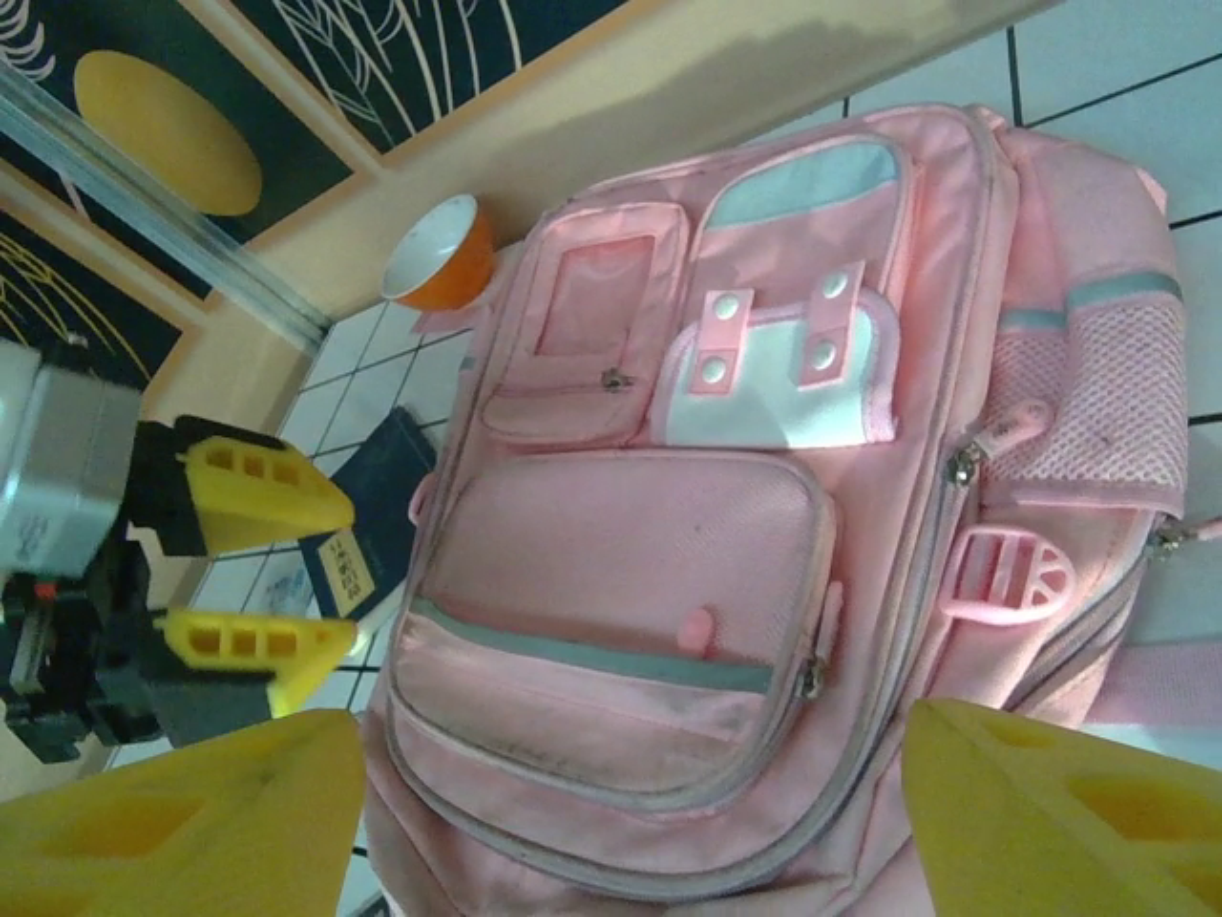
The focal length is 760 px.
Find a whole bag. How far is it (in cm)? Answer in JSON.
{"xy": [650, 554], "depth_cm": 31.8}
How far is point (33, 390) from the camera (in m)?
0.191
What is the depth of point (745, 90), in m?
0.552
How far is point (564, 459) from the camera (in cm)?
38.0
